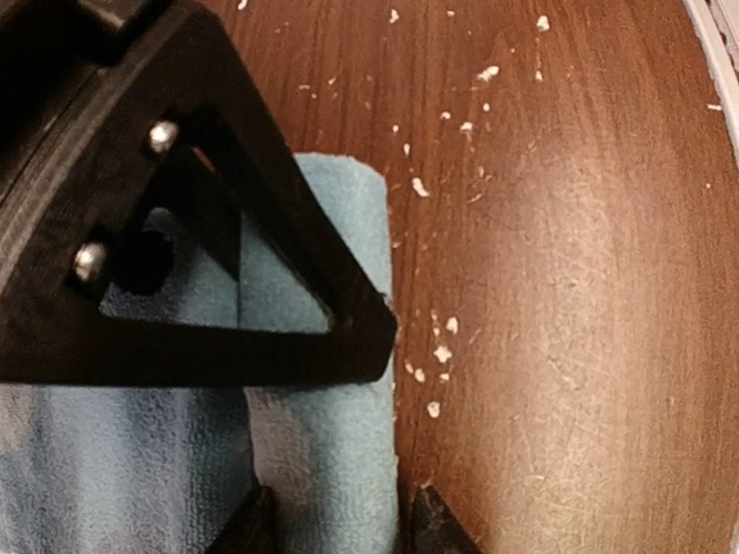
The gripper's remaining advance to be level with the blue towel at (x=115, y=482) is 11 mm.
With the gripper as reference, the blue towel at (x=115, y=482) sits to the left.
